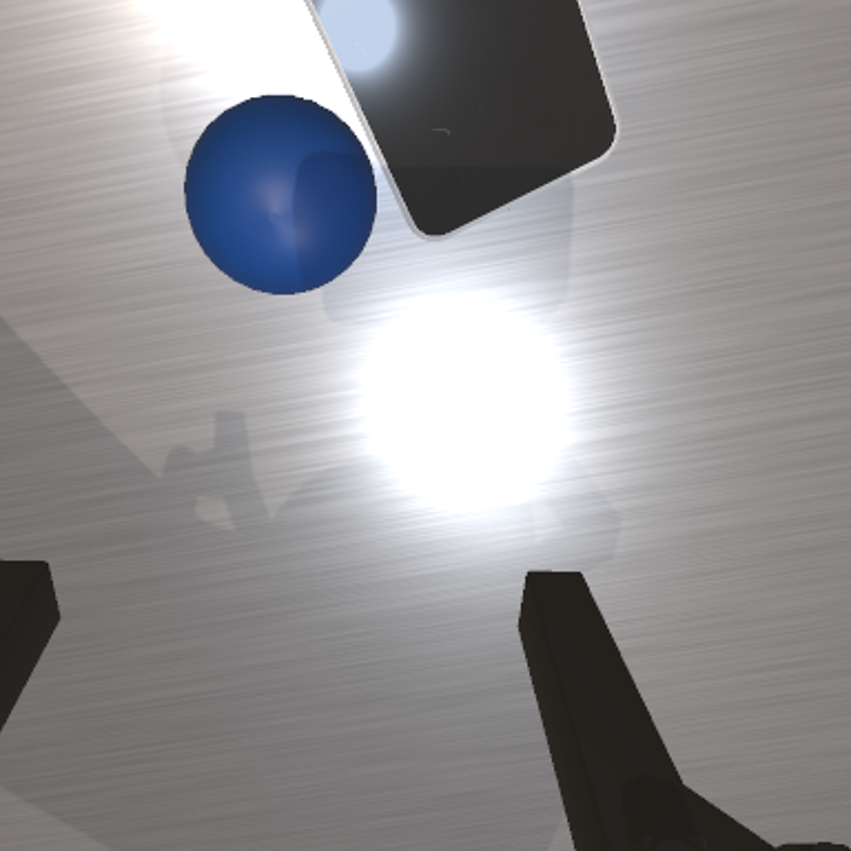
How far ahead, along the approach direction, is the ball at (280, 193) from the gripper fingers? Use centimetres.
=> Only counting the approach direction, the ball at (280, 193) is forward of the fingertip plane by 10.0 cm.
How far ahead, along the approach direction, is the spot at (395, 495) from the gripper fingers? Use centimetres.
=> Only counting the approach direction, the spot at (395, 495) is forward of the fingertip plane by 15.4 cm.
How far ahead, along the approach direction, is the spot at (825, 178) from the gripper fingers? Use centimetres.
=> Only counting the approach direction, the spot at (825, 178) is forward of the fingertip plane by 16.0 cm.
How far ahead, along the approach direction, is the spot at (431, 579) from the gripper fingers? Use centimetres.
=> Only counting the approach direction, the spot at (431, 579) is forward of the fingertip plane by 15.4 cm.
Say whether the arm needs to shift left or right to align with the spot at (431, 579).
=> The side of the gripper that the spot at (431, 579) is on is the right.
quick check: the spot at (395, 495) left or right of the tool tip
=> From the hand's current position, the spot at (395, 495) is to the right.
